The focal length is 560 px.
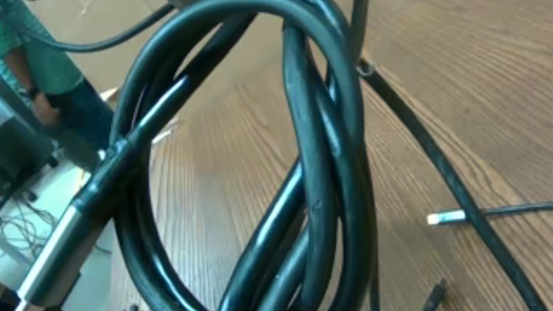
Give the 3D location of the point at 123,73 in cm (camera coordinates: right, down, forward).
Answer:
(-24.4, -13.0, 89.2)

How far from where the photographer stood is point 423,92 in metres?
0.623

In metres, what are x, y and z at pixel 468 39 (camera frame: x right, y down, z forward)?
(0.218, -0.132, 0.656)

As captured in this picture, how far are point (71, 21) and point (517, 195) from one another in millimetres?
674

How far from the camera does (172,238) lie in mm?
678

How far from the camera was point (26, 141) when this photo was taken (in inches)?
139.88

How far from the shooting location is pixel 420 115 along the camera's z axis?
23.41 inches

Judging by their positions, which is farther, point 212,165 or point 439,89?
point 212,165

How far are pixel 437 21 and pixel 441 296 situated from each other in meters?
0.423

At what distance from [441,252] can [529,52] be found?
25.3cm

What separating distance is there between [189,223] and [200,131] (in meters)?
0.224

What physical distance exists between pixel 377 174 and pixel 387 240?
0.302 ft

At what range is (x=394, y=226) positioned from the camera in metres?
0.494

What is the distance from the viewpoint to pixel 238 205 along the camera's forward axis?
2.147ft

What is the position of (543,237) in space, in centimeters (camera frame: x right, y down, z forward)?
(19.0, 5.9, 41.0)

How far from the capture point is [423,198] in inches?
19.77

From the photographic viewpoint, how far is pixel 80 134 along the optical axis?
233.5 centimetres

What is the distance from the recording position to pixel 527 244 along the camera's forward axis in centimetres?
41.2

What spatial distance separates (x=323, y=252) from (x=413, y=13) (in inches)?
29.63
